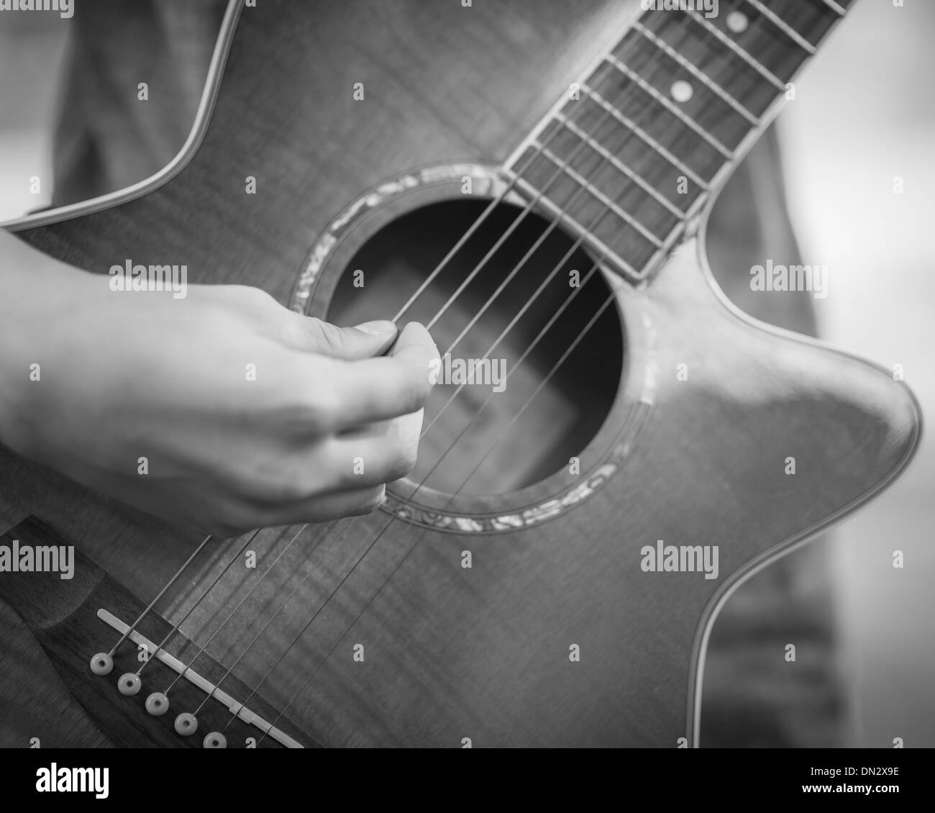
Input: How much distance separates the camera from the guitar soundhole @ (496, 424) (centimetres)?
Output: About 38 centimetres.
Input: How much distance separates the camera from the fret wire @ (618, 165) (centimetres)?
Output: About 35 centimetres.
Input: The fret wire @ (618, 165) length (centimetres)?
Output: About 5 centimetres.
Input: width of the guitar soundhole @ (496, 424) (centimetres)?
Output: About 10 centimetres.
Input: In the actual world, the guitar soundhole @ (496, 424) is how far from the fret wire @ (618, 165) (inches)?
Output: About 4 inches.
